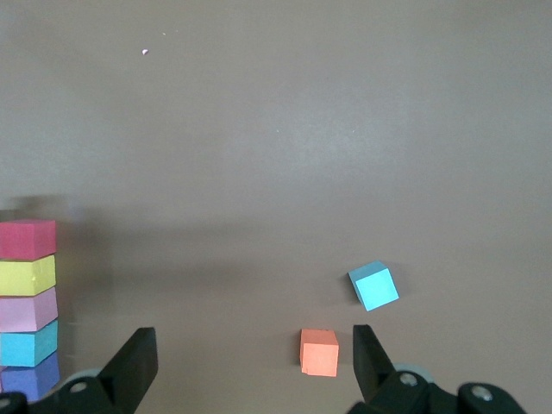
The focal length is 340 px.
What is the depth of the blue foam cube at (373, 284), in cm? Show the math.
Actual size ≈ 7.6 cm
Edges: (365, 264), (382, 304)
Size in the image = √((382 - 365)² + (304 - 264)²) = 43 px
Distance = focal length × actual size / size in the image = 340 × 7.6 / 43 = 60.1 cm
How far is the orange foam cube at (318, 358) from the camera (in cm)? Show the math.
Actual size ≈ 7.8 cm
Edges: (317, 375), (320, 330)
Size in the image = √((320 - 317)² + (375 - 330)²) = 45 px
Distance = focal length × actual size / size in the image = 340 × 7.8 / 45 = 58.9 cm
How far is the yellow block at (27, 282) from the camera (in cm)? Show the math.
Actual size ≈ 5.9 cm
Edges: (27, 261), (27, 295)
Size in the image = 295 - 261 = 34 px
Distance = focal length × actual size / size in the image = 340 × 5.9 / 34 = 59.0 cm
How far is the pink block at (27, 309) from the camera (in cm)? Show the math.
Actual size ≈ 6.3 cm
Edges: (25, 296), (31, 331)
Size in the image = √((31 - 25)² + (331 - 296)²) = 36 px
Distance = focal length × actual size / size in the image = 340 × 6.3 / 36 = 59.5 cm
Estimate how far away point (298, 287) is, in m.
0.631
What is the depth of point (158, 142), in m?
0.599
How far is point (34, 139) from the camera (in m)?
0.593
